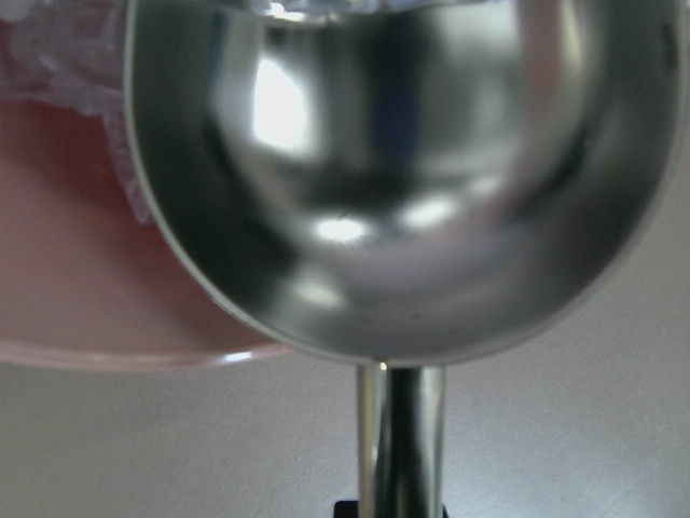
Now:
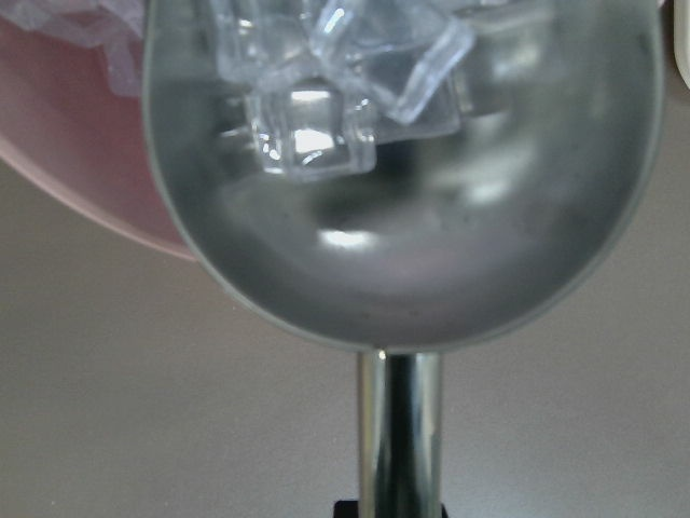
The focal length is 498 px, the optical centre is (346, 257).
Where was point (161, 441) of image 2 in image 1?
[106, 478]
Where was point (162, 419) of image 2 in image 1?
[105, 457]
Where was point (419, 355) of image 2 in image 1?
moved
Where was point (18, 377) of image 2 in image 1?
out of view
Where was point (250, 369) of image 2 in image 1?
[201, 399]
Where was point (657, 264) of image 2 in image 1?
[641, 257]
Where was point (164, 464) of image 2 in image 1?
[112, 499]
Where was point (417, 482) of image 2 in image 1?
moved
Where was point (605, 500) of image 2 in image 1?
[569, 482]
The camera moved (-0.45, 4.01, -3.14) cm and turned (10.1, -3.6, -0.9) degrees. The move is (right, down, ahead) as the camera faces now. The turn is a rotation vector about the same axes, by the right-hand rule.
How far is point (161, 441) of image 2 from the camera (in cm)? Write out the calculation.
Same point in image 1: (106, 478)
Lens distortion: small
Corrected for the turn = (106, 478) rotated by (-10.1, 3.6, 0.9) degrees = (118, 580)
Disparity in y = 580 - 441 = 139 px
Pixels from centre = 580 - 257 = 323 px
Depth = (focal length * move down - pixels from centre * move ahead) / disparity = (498 * 4.01 - 323 * (-3.14)) / 139 = (1996.98 - (-1014.22)) / 139 = 3011.2 / 139 = 21.7 cm
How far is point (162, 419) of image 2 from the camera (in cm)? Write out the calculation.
Same point in image 1: (105, 457)
Lens distortion: small
Corrected for the turn = (105, 457) rotated by (-10.1, 3.6, 0.9) degrees = (119, 556)
Disparity in y = 556 - 419 = 137 px
Pixels from centre = 556 - 257 = 299 px
Depth = (focal length * move down - pixels from centre * move ahead) / disparity = (498 * 4.01 - 299 * (-3.14)) / 137 = (1996.98 - (-938.86)) / 137 = 2935.84 / 137 = 21.4 cm
